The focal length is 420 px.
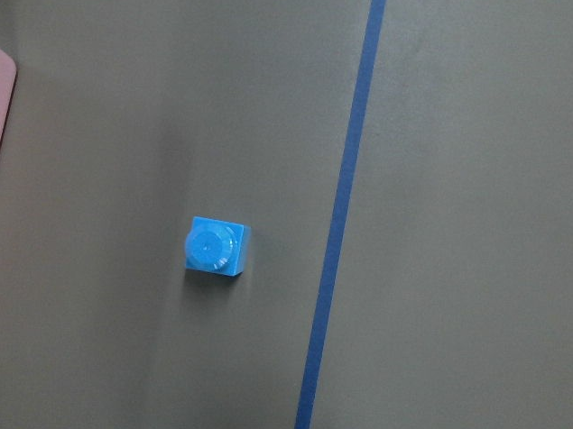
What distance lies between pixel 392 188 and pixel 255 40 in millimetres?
144

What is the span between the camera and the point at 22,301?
0.947ft

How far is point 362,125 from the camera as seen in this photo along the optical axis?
29.1cm

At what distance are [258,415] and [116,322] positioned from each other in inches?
4.53

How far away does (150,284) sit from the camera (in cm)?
28.8

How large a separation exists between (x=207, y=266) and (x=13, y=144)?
180 mm

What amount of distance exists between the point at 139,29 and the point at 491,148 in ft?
0.863

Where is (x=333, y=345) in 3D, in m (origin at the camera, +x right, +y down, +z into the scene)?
(0.032, 0.089, 0.282)

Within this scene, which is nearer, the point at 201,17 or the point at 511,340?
the point at 511,340

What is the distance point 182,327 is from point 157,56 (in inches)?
7.57

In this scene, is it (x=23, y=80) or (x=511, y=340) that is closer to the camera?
(x=511, y=340)

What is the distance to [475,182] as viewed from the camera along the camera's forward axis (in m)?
0.287

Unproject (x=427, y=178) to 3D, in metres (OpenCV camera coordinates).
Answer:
(0.097, -0.025, 0.288)

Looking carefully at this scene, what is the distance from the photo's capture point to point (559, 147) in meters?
0.287

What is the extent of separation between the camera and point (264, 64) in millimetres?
296

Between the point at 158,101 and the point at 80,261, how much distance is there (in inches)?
4.91

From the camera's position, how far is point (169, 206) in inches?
11.46

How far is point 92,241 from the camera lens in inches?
11.44

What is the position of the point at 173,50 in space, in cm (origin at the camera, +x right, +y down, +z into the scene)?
(-8.1, -11.7, 29.8)

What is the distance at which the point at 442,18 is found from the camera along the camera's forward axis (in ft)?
0.969
